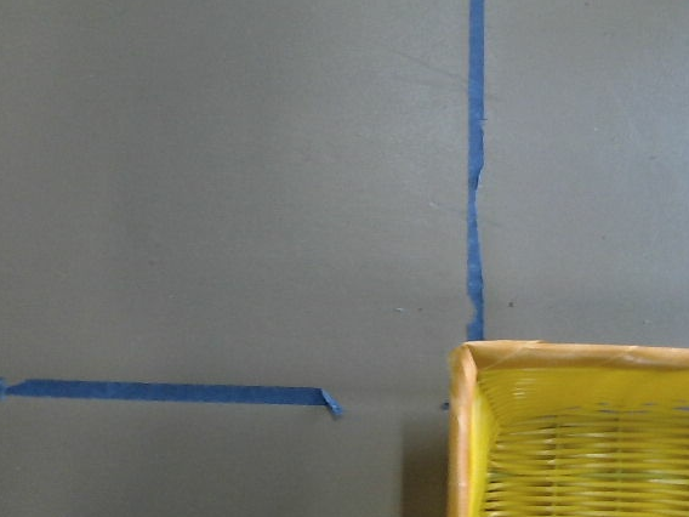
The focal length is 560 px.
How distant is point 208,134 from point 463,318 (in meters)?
0.20

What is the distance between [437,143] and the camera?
362 millimetres

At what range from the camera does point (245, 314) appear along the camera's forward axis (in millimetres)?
336

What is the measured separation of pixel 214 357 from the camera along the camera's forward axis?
1.082 ft

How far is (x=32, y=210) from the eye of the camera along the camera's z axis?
1.143ft

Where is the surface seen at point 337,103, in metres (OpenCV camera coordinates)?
(-0.004, -0.101, 0.367)

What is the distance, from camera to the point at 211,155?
358mm

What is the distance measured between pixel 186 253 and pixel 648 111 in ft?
1.03

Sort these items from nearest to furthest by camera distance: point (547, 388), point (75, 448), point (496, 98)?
point (547, 388)
point (75, 448)
point (496, 98)

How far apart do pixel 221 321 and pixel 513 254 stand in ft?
0.60

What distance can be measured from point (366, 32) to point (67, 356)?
277 millimetres

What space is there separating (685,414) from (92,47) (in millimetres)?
430

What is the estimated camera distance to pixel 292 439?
32.0 cm

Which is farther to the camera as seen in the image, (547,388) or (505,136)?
(505,136)

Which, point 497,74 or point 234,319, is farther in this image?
point 497,74

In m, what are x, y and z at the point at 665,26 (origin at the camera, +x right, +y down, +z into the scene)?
(0.222, -0.161, 0.383)

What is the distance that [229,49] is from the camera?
0.38 m

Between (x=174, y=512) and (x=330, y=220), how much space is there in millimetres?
189

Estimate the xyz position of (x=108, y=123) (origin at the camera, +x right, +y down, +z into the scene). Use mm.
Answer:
(-149, -86, 362)

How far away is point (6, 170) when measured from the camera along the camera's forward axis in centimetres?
35.4

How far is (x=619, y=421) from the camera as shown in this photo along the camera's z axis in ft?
1.02

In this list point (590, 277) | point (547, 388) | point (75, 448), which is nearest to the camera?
point (547, 388)

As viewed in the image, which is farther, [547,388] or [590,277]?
[590,277]
